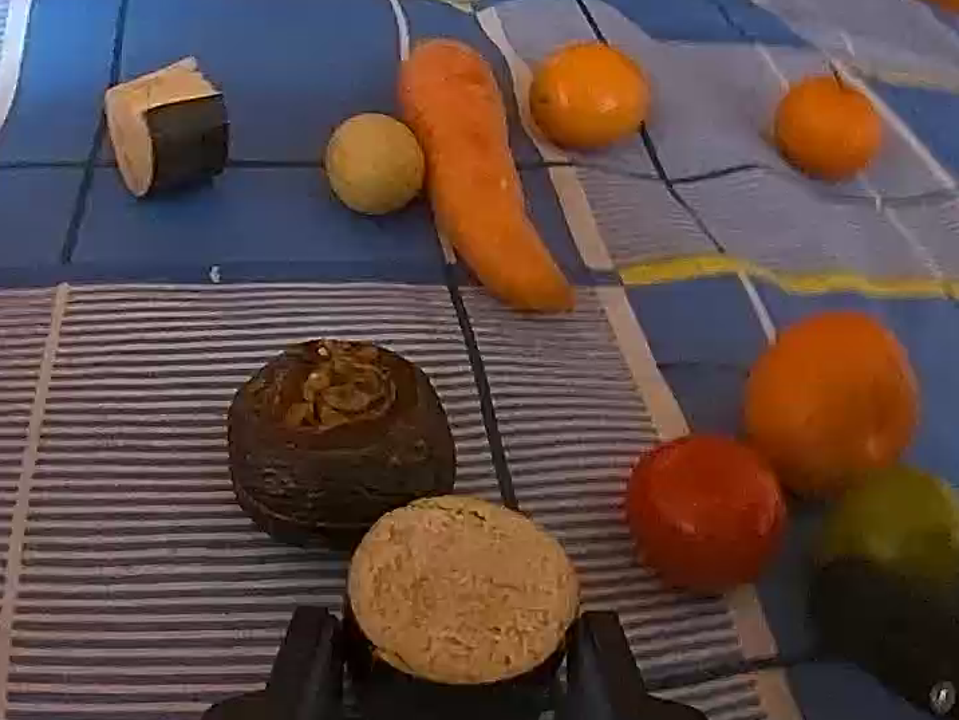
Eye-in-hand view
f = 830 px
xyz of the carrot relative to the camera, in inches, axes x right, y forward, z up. (0.0, 8.5, 3.5)
